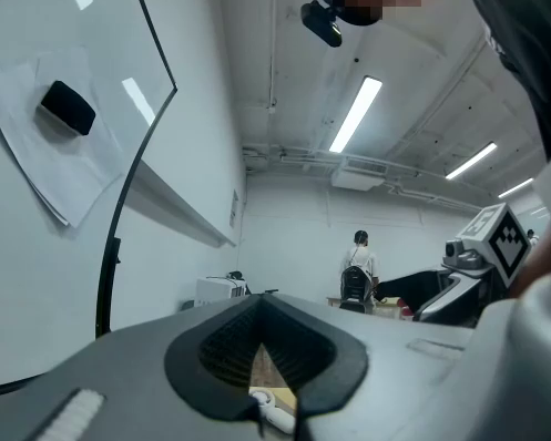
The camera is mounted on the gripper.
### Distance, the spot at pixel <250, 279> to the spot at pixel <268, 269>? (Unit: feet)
1.3 feet

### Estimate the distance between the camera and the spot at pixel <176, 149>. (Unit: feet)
2.7 feet

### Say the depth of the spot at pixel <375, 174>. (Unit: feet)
9.9 feet

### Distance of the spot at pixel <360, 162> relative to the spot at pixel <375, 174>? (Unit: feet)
1.4 feet

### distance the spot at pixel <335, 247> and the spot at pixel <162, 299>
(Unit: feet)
9.8 feet

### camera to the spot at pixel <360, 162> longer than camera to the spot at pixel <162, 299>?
Yep

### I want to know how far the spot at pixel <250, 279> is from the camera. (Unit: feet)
9.5 feet

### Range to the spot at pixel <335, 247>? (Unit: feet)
10.5 feet

